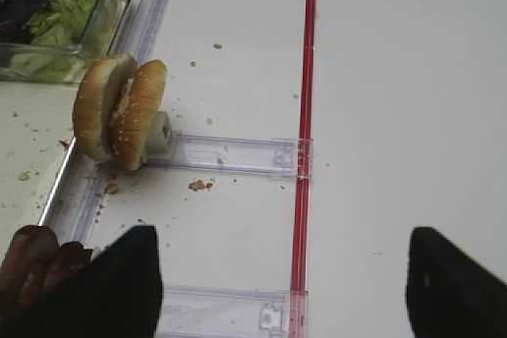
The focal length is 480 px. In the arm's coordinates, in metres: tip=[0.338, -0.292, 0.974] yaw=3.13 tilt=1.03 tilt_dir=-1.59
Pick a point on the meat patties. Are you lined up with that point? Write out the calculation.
Meat patties: pixel (33, 269)
Spot straight below the gripper: below the image
Gap right in the image ≈ -0.144 m
Gap up in the image ≈ 0.061 m
Image right, in the arm's axes = (cos(yaw), sin(yaw)) = (cos(3.13), sin(3.13)) = (-1.000, 0.012)
Image up, in the arm's axes = (-sin(yaw), cos(yaw)) = (-0.012, -1.000)
Move = gap right × image right + gap up × image up = -0.144 × (-1.000, 0.012) + 0.061 × (-0.012, -1.000) = (0.143, -0.063) m
Goal = tip + move = (0.338, -0.292) + (0.143, -0.063) = (0.481, -0.355) m
Distance to move = √(0.143² + (-0.063)²) = 0.156 m
Lined up (within 0.02 m)? 0.156 ≥ 0.02, so no
